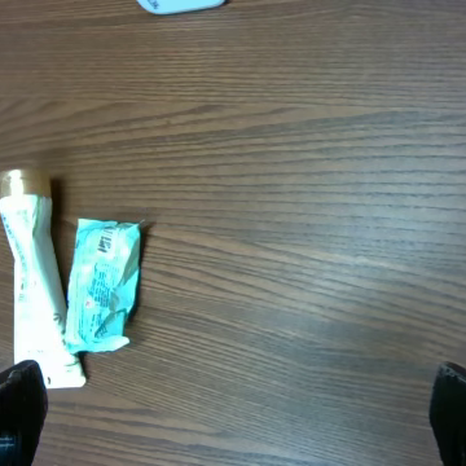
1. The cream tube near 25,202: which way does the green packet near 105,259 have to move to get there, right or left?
Left.
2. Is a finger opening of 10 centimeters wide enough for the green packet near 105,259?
Yes.
